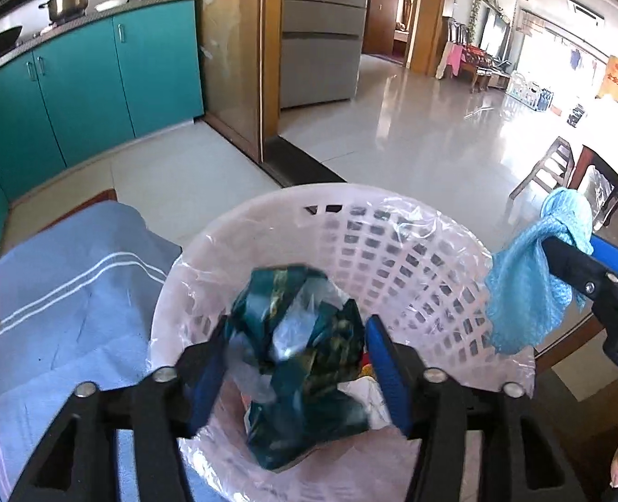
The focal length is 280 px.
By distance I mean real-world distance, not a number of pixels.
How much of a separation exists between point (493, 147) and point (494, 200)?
2.760 feet

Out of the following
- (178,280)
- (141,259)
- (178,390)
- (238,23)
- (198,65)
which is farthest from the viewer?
(198,65)

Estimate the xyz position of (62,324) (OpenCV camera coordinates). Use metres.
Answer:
(-0.228, 0.069, 0.180)

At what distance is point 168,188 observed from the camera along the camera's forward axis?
1.011 meters

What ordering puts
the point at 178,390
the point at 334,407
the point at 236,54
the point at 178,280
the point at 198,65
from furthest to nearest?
1. the point at 198,65
2. the point at 236,54
3. the point at 178,280
4. the point at 334,407
5. the point at 178,390

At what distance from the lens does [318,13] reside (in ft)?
3.855

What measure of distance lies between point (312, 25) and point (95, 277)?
1.656 meters

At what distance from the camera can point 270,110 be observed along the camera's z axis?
1.198m

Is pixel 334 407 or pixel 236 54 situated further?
pixel 236 54

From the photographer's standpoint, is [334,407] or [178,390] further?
[334,407]

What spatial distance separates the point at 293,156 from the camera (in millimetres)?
1191

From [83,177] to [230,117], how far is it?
80.5cm

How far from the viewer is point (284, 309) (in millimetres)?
94

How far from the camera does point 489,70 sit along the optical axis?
295.9 centimetres

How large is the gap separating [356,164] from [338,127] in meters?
0.405

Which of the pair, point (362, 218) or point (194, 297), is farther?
point (362, 218)

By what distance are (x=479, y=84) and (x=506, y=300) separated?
455.0 centimetres

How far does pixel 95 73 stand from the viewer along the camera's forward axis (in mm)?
832

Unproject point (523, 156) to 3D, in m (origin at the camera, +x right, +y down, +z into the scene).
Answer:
(1.807, -0.786, 1.767)

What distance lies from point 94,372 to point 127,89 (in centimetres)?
142.8

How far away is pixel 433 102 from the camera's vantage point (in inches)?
85.67

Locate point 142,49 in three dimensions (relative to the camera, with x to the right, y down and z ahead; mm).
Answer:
(-788, -970, 917)

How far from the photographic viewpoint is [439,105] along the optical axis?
2.152 meters
